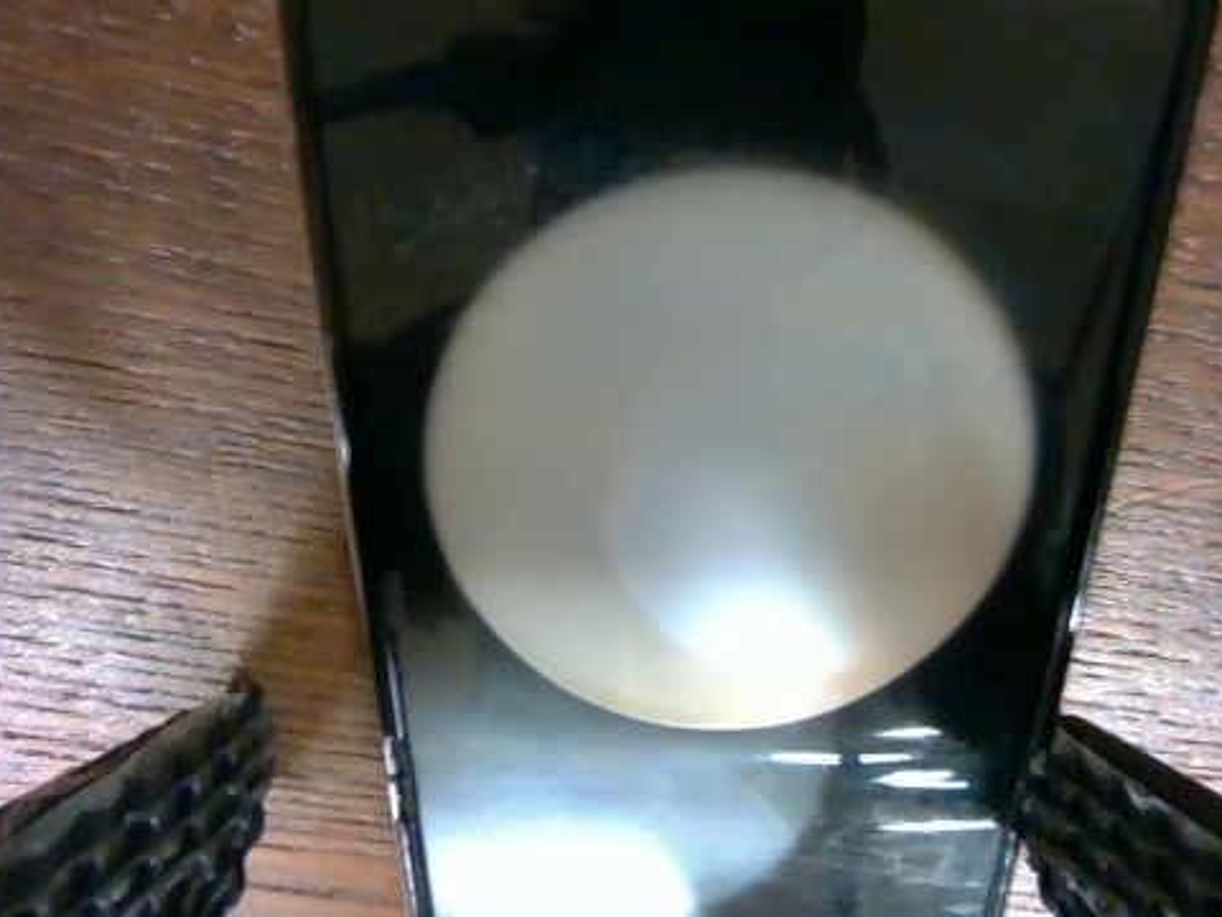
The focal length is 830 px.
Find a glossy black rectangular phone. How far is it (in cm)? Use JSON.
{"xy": [996, 110], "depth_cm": 7.1}
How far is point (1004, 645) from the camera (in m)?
0.09
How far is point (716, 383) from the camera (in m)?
0.08
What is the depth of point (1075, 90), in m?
0.07
